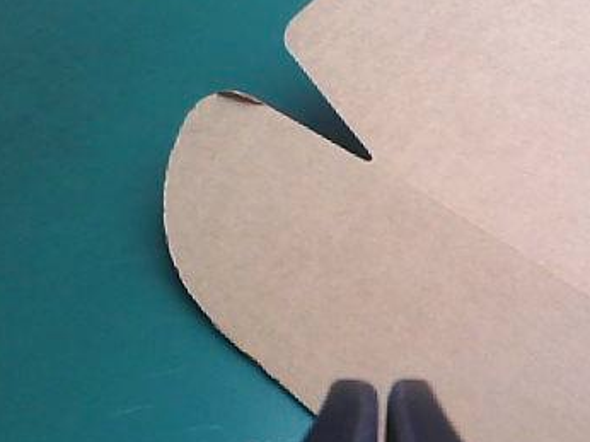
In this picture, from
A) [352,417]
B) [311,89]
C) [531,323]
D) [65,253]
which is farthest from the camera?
[311,89]

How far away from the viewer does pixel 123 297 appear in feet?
1.189

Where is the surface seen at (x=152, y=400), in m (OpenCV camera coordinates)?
(-0.054, 0.068, 0.327)

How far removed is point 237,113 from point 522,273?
0.172 meters

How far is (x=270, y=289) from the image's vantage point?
0.349 meters

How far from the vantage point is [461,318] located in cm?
30.9

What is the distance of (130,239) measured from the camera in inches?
15.20

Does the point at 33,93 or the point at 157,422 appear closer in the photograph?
the point at 157,422

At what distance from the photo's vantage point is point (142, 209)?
0.400 metres

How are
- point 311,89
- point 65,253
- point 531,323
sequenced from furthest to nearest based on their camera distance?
point 311,89 > point 65,253 > point 531,323

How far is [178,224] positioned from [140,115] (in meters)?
0.087

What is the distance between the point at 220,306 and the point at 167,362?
32 millimetres

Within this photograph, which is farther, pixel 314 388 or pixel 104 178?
pixel 104 178

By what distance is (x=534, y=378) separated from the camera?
0.942 ft

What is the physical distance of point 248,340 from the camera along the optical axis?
0.341 meters

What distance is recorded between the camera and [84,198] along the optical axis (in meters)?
0.405

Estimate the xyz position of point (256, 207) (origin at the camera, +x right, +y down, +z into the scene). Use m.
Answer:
(-0.017, -0.006, 0.374)

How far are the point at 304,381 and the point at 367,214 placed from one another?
7.4 centimetres

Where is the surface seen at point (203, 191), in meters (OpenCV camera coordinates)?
(-0.042, -0.013, 0.394)

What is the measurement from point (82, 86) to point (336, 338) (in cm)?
22.8

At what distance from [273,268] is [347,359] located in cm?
5.5

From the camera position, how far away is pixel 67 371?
33.8 cm
